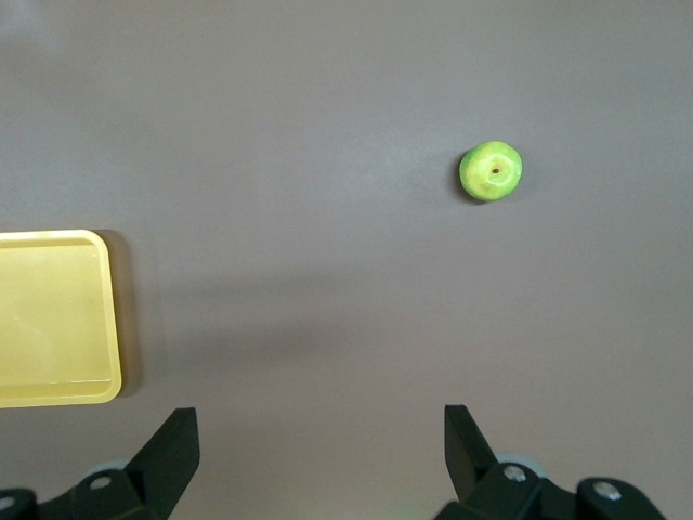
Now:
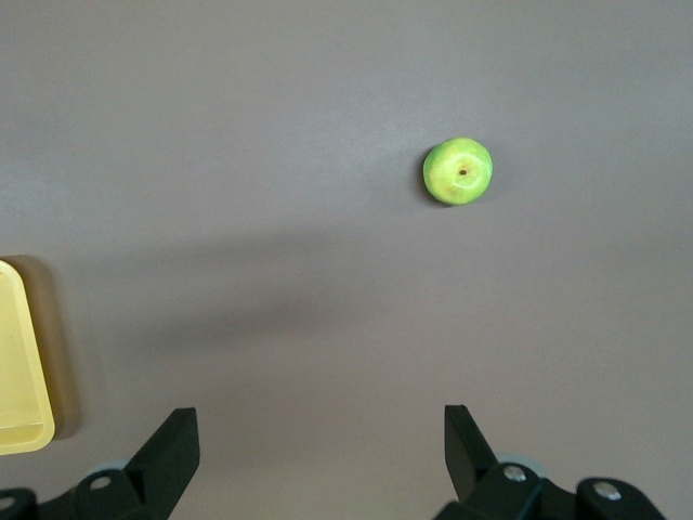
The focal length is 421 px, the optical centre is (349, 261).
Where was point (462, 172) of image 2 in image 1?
[495, 171]
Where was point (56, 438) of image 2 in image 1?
[121, 394]
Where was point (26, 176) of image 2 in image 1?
[118, 162]
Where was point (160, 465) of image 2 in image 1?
on the gripper
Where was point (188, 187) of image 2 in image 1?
[253, 178]
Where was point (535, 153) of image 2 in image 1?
[561, 159]
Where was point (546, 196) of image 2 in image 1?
[570, 198]
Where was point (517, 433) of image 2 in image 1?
[539, 421]
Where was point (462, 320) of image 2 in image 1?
[490, 309]
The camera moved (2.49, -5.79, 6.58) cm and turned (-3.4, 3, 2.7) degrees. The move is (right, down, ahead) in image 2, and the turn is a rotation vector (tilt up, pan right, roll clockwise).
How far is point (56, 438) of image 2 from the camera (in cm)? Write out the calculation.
In image 1: (121, 394)
Lens distortion: small
Corrected for the turn = (121, 394) rotated by (3.4, -3, -2.7) degrees = (102, 382)
Parallax in y = 382 − 438 = -56 px
Pixels from centre = 382 − 261 = 121 px
Depth = (focal length × move down − pixels from centre × move ahead) ÷ parallax = (421 × (-5.79) − 121 × 6.58) ÷ (-56) = (-2437.59 − 796.18) ÷ (-56) = -3233.77 ÷ (-56) = 57.7 cm
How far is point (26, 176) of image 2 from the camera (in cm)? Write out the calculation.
In image 1: (118, 162)
Lens distortion: small
Corrected for the turn = (118, 162) rotated by (3.4, -3, -2.7) degrees = (79, 144)
Parallax in x = 79 − 26 = 53 px
Pixels from centre = 79 − 349 = -270 px
Depth = (focal length × move right − pixels from centre × move ahead) ÷ parallax = (421 × 2.49 − (-270) × 6.58) ÷ 53 = (1048.29 − (-1776.6)) ÷ 53 = 2824.89 ÷ 53 = 53.3 cm
